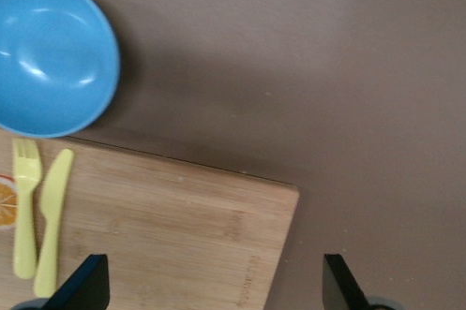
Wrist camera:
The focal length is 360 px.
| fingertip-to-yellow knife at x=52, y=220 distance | 277 mm |
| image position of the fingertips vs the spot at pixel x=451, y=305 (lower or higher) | higher |
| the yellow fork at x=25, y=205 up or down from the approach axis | down |
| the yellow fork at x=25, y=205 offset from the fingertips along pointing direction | 193 mm |
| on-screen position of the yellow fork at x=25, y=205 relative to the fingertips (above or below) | above |
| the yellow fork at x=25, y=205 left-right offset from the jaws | 203 mm left |
